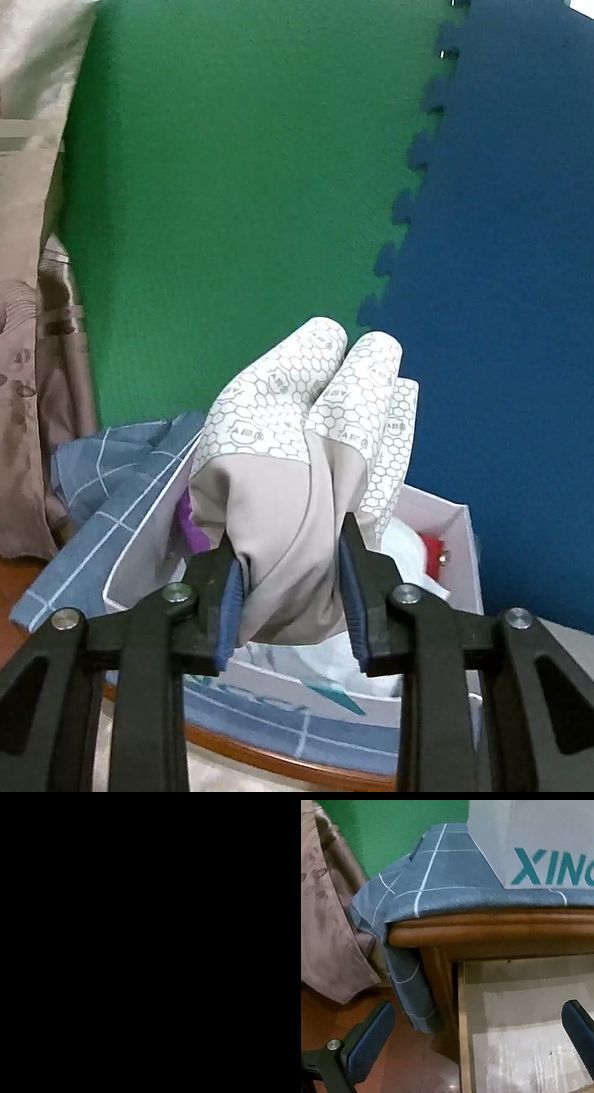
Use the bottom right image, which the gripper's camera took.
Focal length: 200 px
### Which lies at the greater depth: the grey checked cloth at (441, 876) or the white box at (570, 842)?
That's the grey checked cloth.

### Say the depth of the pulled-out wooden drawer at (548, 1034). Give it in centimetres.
27.5 centimetres, roughly.

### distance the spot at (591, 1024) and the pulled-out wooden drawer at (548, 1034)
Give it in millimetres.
Somewhere around 255 millimetres.

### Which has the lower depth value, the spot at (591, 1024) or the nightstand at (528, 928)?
The spot at (591, 1024), I think.

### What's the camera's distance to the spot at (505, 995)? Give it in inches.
The spot at (505, 995) sits about 13.2 inches away.

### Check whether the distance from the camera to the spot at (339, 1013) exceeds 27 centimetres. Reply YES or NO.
YES

